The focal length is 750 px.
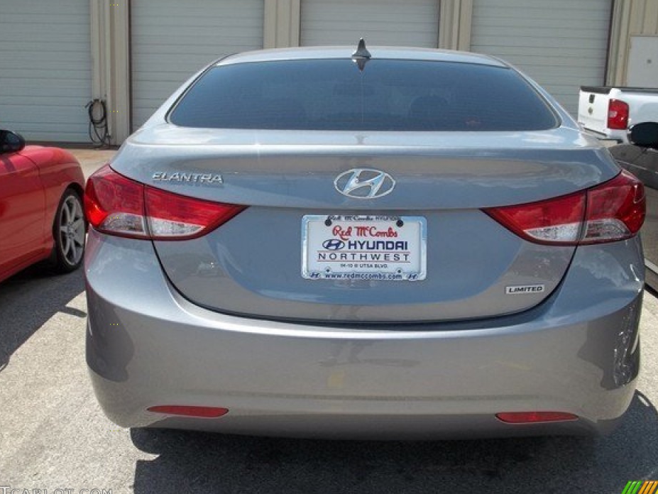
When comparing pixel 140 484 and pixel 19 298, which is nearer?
pixel 140 484

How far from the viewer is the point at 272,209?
7.22ft

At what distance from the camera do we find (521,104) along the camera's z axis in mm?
2843

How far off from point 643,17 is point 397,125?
13.5 meters

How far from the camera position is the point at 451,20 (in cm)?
1419

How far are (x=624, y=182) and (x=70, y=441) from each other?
2318 millimetres

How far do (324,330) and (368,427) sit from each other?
0.34 metres

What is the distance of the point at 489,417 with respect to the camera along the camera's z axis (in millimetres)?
2217

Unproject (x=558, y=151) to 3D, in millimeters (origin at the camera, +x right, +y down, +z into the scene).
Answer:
(705, -293, 2281)

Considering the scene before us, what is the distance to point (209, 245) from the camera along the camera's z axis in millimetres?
2228

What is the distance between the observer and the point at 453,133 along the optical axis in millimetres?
2449

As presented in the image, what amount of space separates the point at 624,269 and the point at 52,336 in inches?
127

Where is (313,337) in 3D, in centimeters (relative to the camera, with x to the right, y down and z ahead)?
(-4, 26, 215)

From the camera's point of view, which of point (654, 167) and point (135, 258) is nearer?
point (135, 258)

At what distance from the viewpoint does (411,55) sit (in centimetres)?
330

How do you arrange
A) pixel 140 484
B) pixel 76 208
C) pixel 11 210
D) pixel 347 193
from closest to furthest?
pixel 347 193
pixel 140 484
pixel 11 210
pixel 76 208

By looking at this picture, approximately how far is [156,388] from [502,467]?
1.38 metres

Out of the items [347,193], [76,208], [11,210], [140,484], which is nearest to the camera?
[347,193]

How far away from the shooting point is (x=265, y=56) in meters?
3.36

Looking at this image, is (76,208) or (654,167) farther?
(76,208)

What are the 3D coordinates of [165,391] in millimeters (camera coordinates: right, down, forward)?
(-493, 436, 2257)

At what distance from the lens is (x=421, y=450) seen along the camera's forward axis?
295 cm

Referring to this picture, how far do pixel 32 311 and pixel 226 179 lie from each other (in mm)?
3009
